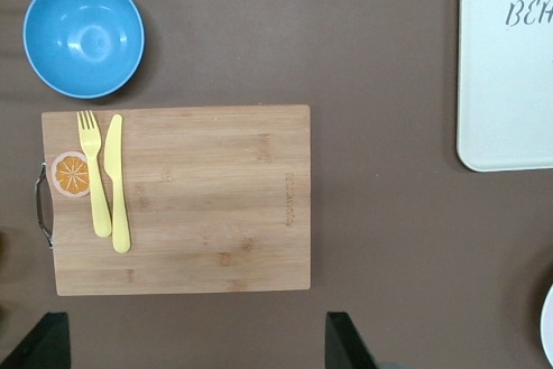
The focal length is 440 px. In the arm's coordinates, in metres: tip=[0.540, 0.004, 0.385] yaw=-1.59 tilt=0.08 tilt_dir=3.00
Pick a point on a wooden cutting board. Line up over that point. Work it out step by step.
Wooden cutting board: pixel (218, 175)
Going straight down, the gripper lands at: (220, 157)
Error right in the image ~ -0.004 m
Error up in the image ~ -0.022 m
Image right, in the arm's axes = (cos(yaw), sin(yaw)) = (cos(-1.59), sin(-1.59)) = (-0.019, -1.000)
Image up, in the arm's axes = (-sin(yaw), cos(yaw)) = (1.000, -0.019)
Move = error right * image right + error up * image up = -0.004 * (-0.019, -1.000) + (-0.022) * (1.000, -0.019) = (-0.022, 0.004) m
Goal = tip + move = (0.540, 0.004) + (-0.022, 0.004) = (0.518, 0.008) m
Distance to move = sqrt((-0.022)**2 + 0.004**2) = 0.022 m
Lined up before the move (within 0.02 m)? 0.022 >= 0.02, so no
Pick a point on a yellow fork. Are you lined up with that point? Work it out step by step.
Yellow fork: pixel (91, 141)
Going straight down, the gripper lands at: (220, 157)
Error right in the image ~ -0.157 m
Error up in the image ~ 0.023 m
Image right, in the arm's axes = (cos(yaw), sin(yaw)) = (cos(-1.59), sin(-1.59)) = (-0.019, -1.000)
Image up, in the arm's axes = (-sin(yaw), cos(yaw)) = (1.000, -0.019)
Move = error right * image right + error up * image up = -0.157 * (-0.019, -1.000) + 0.023 * (1.000, -0.019) = (0.026, 0.157) m
Goal = tip + move = (0.540, 0.004) + (0.026, 0.157) = (0.566, 0.161) m
Distance to move = sqrt(0.026**2 + 0.157**2) = 0.159 m
Lined up (within 0.02 m)? 0.159 >= 0.02, so no
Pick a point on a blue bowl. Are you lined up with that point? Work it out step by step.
Blue bowl: pixel (83, 34)
Going straight down, the gripper lands at: (220, 157)
Error right in the image ~ -0.162 m
Error up in the image ~ 0.152 m
Image right, in the arm's axes = (cos(yaw), sin(yaw)) = (cos(-1.59), sin(-1.59)) = (-0.019, -1.000)
Image up, in the arm's axes = (-sin(yaw), cos(yaw)) = (1.000, -0.019)
Move = error right * image right + error up * image up = -0.162 * (-0.019, -1.000) + 0.152 * (1.000, -0.019) = (0.155, 0.159) m
Goal = tip + move = (0.540, 0.004) + (0.155, 0.159) = (0.695, 0.163) m
Distance to move = sqrt(0.155**2 + 0.159**2) = 0.222 m
Lined up (within 0.02 m)? 0.222 >= 0.02, so no
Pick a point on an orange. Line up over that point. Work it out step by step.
Orange: pixel (68, 169)
Going straight down, the gripper lands at: (220, 157)
Error right in the image ~ -0.189 m
Error up in the image ~ -0.013 m
Image right, in the arm's axes = (cos(yaw), sin(yaw)) = (cos(-1.59), sin(-1.59)) = (-0.019, -1.000)
Image up, in the arm's axes = (-sin(yaw), cos(yaw)) = (1.000, -0.019)
Move = error right * image right + error up * image up = -0.189 * (-0.019, -1.000) + (-0.013) * (1.000, -0.019) = (-0.009, 0.189) m
Goal = tip + move = (0.540, 0.004) + (-0.009, 0.189) = (0.531, 0.193) m
Distance to move = sqrt((-0.009)**2 + 0.189**2) = 0.189 m
Lined up before the move (within 0.02 m)? 0.189 >= 0.02, so no
